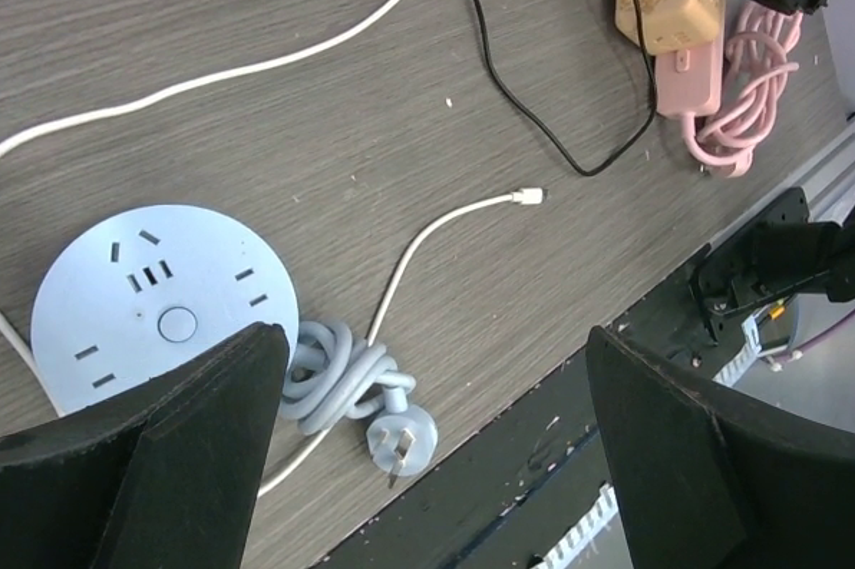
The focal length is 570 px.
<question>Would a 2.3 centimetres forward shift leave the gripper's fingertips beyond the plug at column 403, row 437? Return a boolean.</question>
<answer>false</answer>
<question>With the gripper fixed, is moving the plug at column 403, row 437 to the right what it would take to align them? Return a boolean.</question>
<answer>true</answer>
